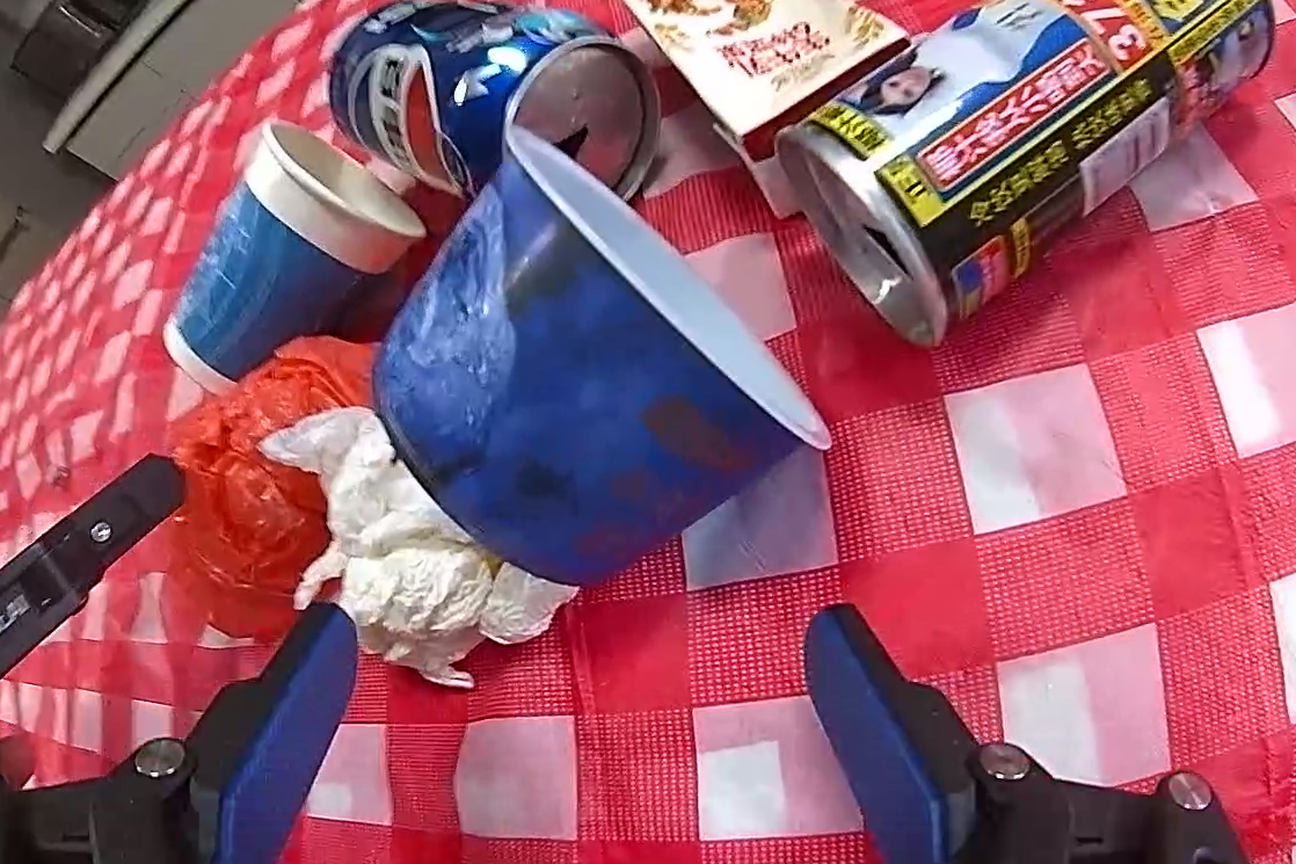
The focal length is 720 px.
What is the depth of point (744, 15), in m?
0.170
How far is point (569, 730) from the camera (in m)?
0.151
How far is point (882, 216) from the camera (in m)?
0.107
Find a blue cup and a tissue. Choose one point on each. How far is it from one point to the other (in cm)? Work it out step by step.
Blue cup: at (567, 385), depth: about 10.2 cm
Tissue: at (419, 589), depth: about 14.3 cm
Difference in the image plane: about 5.0 cm
Depth difference = 14.3 - 10.2 = 4.1 cm
Total distance = sqrt(difference in the image plane^2 + depth difference^2) = sqrt(5.0^2 + 4.1^2) = 6.5 cm
